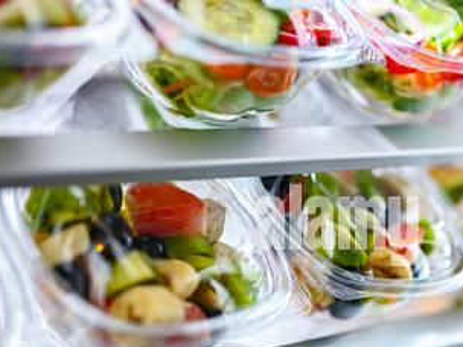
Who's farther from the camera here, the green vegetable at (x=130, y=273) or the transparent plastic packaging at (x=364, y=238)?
That's the transparent plastic packaging.
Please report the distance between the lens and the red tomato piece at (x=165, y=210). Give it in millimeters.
Depth: 669 millimeters.
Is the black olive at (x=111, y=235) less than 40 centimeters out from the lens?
No.
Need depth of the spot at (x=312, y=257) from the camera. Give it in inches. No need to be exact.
Maybe 28 inches.
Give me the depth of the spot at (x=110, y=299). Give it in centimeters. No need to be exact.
I'd say 62 centimeters.
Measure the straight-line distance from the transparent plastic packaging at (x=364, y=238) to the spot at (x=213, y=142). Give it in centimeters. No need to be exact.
I get 13 centimeters.
